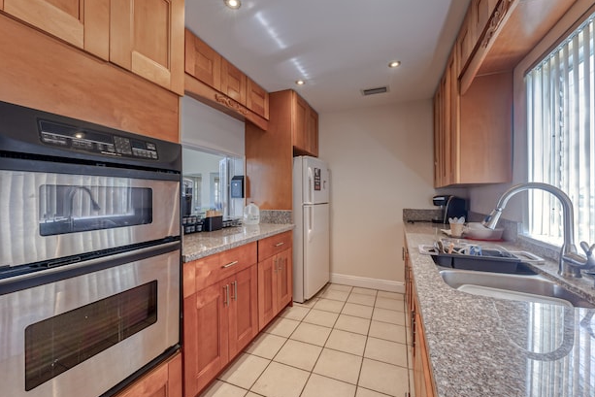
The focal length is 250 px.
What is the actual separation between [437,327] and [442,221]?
108 inches

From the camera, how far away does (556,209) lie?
4.59 feet

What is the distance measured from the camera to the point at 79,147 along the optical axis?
854mm

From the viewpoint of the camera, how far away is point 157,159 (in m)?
1.13

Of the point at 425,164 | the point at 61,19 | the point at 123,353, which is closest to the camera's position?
the point at 61,19

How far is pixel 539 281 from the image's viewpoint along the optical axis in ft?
3.49

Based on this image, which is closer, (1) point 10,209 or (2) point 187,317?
(1) point 10,209

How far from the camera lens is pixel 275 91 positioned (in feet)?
9.15

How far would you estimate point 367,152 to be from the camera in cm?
332

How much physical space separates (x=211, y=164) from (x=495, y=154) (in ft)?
7.76

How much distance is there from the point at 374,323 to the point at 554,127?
198 centimetres

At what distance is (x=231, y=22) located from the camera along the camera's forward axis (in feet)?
5.50

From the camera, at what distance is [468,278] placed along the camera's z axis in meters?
1.22

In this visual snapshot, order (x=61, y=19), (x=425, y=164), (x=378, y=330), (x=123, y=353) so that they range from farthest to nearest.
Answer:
(x=425, y=164)
(x=378, y=330)
(x=123, y=353)
(x=61, y=19)

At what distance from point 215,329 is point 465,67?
2369 mm

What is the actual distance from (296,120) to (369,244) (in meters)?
1.81

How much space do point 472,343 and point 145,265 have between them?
3.80 ft

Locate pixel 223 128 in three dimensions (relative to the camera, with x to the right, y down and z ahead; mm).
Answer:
(-751, -709, 2533)

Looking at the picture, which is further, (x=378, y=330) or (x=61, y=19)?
(x=378, y=330)

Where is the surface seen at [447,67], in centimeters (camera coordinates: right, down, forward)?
(127, -111, 214)

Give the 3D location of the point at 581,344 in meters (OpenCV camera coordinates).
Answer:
(0.62, 0.32, 0.56)

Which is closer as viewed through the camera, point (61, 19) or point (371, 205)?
point (61, 19)

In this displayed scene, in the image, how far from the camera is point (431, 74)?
2.43 meters
